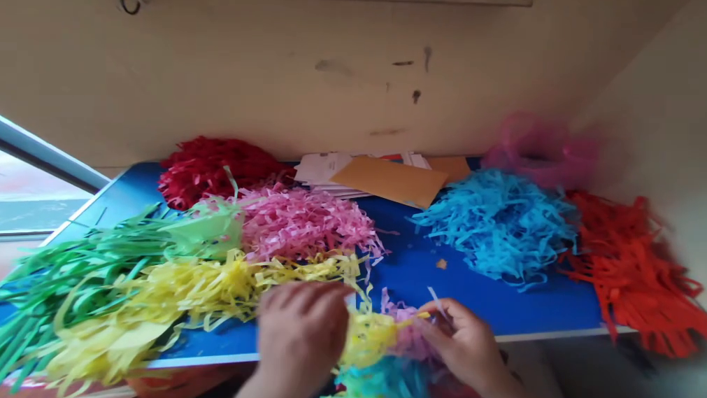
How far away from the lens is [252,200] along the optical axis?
47.1cm

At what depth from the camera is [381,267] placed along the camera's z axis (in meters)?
0.415

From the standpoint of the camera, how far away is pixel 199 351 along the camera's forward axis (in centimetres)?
33.3

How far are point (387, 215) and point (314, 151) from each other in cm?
35.2

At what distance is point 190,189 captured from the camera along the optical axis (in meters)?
0.509

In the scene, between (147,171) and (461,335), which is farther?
(147,171)

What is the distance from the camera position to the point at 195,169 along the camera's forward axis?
0.518m

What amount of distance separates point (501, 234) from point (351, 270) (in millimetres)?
295

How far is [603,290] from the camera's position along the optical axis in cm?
32.5

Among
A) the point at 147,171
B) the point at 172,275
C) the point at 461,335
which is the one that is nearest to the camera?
the point at 461,335

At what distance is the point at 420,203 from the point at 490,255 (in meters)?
0.198

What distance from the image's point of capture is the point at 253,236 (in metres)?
0.440

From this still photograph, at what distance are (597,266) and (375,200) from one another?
46.5 cm

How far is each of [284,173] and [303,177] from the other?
6.2 cm

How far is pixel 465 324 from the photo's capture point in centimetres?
21.9

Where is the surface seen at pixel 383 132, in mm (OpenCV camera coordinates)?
(82, -232, 599)

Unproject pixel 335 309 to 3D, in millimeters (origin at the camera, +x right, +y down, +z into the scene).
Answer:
(-17, 145, 210)

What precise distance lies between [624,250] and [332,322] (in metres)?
0.523

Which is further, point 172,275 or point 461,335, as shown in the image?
point 172,275

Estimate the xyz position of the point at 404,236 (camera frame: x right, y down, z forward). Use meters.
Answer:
(0.111, 0.108, 0.456)

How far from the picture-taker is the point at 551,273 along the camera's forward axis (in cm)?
35.2

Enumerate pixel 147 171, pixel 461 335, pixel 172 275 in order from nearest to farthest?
1. pixel 461 335
2. pixel 172 275
3. pixel 147 171
